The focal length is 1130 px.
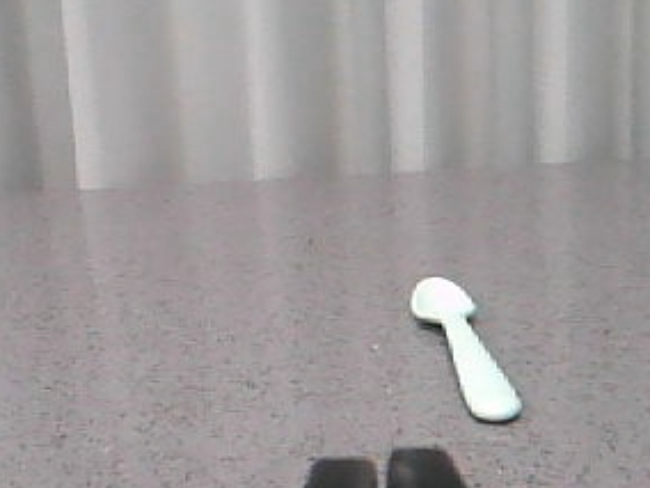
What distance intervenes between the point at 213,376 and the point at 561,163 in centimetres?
49.6

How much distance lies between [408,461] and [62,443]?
0.384 metres

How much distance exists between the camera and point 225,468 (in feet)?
1.455

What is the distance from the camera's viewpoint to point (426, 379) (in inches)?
20.27

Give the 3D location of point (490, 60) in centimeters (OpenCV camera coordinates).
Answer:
(14.1, -15.6, 95.9)

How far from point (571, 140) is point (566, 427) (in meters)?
0.521

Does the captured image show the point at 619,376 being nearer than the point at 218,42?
Yes

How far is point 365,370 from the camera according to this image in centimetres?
52.9

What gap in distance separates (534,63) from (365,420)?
54.1cm

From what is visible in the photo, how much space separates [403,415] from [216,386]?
0.308 feet

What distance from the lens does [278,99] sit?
3.048 ft

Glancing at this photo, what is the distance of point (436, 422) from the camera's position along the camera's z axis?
18.54 inches

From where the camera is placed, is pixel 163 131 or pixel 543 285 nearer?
pixel 543 285

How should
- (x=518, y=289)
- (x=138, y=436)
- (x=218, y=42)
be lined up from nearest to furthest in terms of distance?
(x=138, y=436) → (x=518, y=289) → (x=218, y=42)

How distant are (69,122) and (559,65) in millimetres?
405

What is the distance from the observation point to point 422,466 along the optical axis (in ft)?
0.365

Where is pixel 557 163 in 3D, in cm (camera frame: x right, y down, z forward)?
(19.5, -6.7, 94.3)

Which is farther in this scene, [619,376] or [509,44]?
[509,44]

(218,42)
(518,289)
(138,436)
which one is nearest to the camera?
(138,436)

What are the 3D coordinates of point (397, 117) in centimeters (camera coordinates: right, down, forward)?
(6.0, -10.5, 94.1)

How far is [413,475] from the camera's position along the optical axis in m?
0.111

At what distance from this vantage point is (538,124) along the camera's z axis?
951mm

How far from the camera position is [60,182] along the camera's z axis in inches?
38.05
